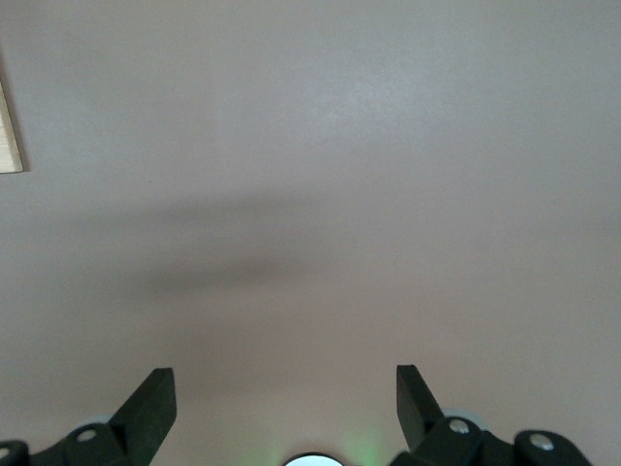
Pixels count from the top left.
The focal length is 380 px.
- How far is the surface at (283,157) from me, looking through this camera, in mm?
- approx. 558 mm
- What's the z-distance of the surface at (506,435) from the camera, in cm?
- approx. 68.2 cm
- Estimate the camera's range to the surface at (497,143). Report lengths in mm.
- approx. 557 mm
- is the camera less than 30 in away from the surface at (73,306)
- yes
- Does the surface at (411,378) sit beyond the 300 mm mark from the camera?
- no
